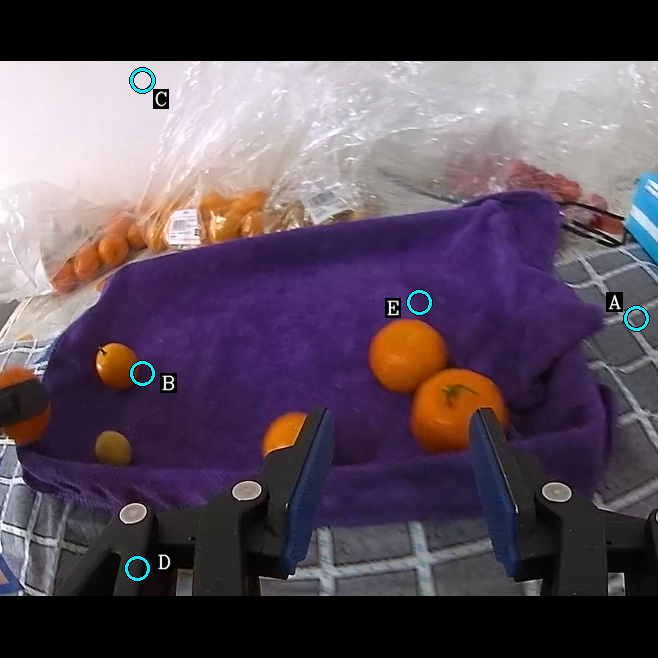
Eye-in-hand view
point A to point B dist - 14 inches
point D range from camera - 2 inches
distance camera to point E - 10 inches
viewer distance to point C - 14 inches
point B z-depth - 10 inches
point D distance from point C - 20 inches
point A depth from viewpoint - 8 inches
